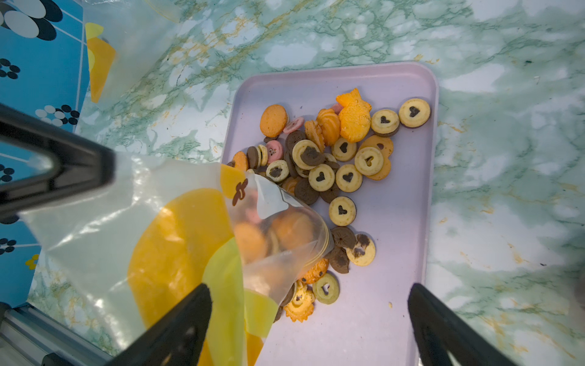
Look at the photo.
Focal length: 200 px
Which vertical direction in the frame moves the gripper toward the ziploc bag near [118, 226]?
(1) up
(2) down

(1) up

Does sliding the ziploc bag near [118, 226] across to the lilac tray near [358, 331] bring it closer to the camera or take it farther from the camera?
(1) farther
(2) closer

(1) farther

From the gripper, is the ziploc bag near [118, 226] toward the left or right edge of the image?
(1) left
(2) right

(1) left

The ziploc bag near [118, 226] doesn't move. Which way, right or left, does the lilac tray near [358, 331] need to travel in the image to reach it?
(1) left
(2) right

(1) left

For reaching the lilac tray near [358, 331], does the ziploc bag near [118, 226] go up or down in the picture?
(1) up
(2) down

(2) down

